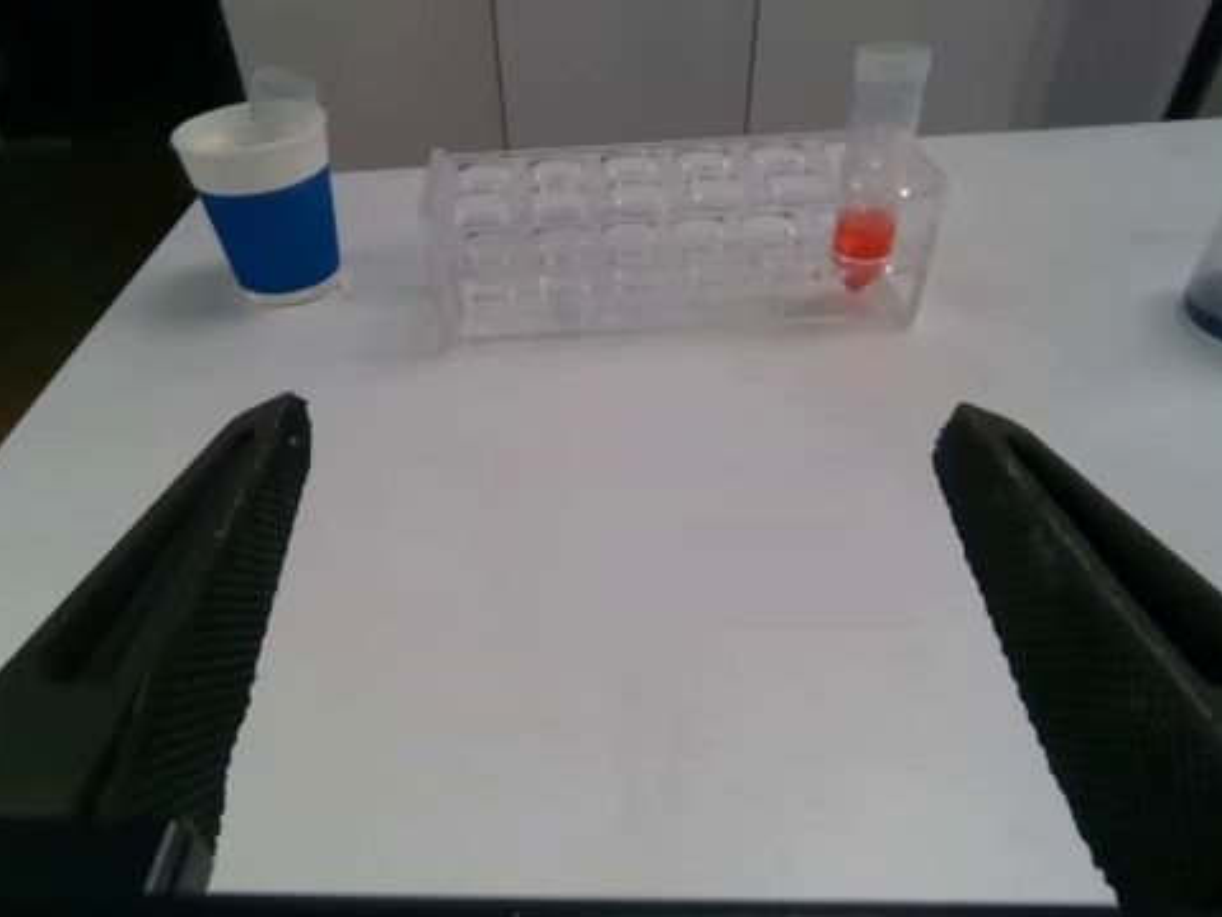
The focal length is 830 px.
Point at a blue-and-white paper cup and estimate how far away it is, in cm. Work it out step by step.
Pixel: (281, 263)
Edge pixels: (245, 102), (266, 302)
Size in the image = √((266 - 245)² + (302 - 102)²) = 201 px
Real size ≈ 10.8 cm
Distance from the camera = focal length · real size / size in the image = 830 · 10.8 / 201 = 44.6 cm
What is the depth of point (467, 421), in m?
0.369
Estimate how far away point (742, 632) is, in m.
0.274
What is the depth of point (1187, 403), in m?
0.347
